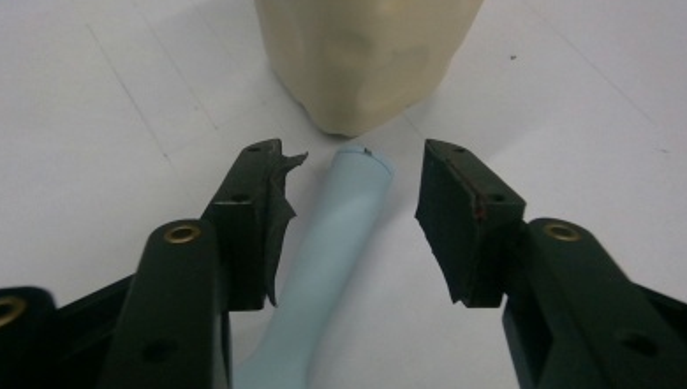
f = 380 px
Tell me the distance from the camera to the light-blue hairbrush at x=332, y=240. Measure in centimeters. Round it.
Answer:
~16 cm
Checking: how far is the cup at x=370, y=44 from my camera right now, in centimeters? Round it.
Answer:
~13 cm
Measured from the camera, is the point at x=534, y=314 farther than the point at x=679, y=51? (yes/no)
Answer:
No
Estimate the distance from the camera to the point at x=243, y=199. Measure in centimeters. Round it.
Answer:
~8 cm
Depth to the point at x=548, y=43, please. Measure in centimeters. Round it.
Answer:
~24 cm
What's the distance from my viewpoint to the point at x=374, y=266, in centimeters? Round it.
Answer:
~19 cm
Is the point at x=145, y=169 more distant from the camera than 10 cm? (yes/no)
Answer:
Yes
